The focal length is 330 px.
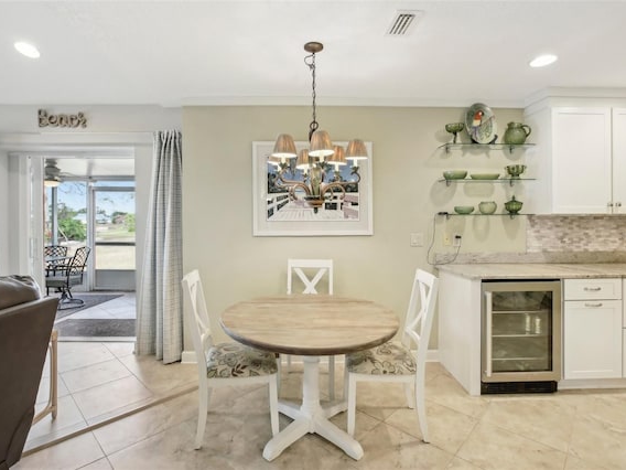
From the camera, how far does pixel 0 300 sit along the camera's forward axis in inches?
54.5

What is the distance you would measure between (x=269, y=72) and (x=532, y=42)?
1.76m

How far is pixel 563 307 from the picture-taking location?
254 cm

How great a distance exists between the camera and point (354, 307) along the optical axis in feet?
7.19

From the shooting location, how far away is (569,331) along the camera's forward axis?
2554mm

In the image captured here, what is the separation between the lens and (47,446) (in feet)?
6.09

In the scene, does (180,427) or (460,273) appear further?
(460,273)

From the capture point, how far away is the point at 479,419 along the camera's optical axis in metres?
2.20

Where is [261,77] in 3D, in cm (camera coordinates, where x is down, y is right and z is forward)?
(-123, -40, 257)

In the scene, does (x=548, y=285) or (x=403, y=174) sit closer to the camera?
(x=548, y=285)

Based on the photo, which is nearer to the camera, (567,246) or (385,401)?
(385,401)

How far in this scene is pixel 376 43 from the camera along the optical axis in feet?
6.91

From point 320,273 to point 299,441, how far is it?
1.25m

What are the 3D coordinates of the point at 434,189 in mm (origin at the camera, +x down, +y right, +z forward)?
(-426, 1131, 3112)

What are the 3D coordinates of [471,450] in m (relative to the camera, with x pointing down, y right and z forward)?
(1.21, 0.89, 1.89)

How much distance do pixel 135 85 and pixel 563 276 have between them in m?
3.69

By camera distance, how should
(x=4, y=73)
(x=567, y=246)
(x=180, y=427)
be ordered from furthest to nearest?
(x=567, y=246), (x=4, y=73), (x=180, y=427)

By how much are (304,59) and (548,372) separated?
2.91 metres

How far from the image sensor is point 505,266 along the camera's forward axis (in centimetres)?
293

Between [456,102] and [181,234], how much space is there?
2846mm

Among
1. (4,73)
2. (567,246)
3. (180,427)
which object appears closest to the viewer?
(180,427)

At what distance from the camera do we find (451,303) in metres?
2.85

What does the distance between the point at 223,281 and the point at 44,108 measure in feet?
7.95
